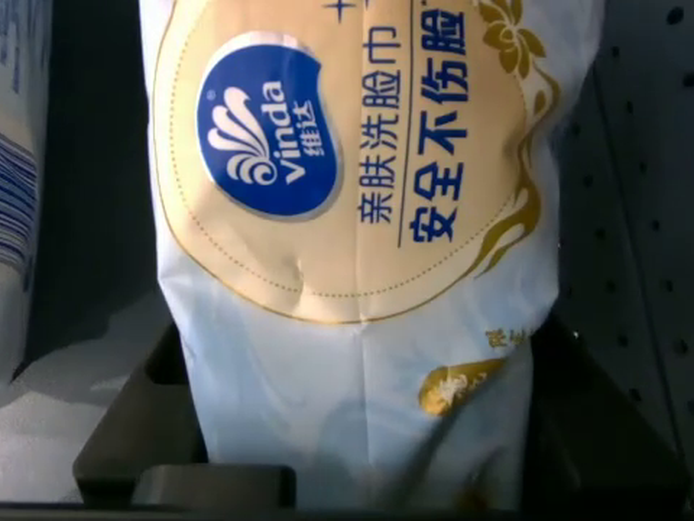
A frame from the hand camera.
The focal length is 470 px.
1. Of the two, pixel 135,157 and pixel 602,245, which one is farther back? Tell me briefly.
That's pixel 602,245.
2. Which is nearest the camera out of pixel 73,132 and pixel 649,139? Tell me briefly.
Pixel 73,132 is nearer the lens.
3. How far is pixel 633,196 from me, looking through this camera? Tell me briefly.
Depth: 0.218 meters.
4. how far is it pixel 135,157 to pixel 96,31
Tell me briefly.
Around 0.047 meters.
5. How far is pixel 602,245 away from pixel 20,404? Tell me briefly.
It comes to 0.253 meters.
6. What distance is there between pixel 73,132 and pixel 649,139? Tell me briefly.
I'd say 0.234 meters.
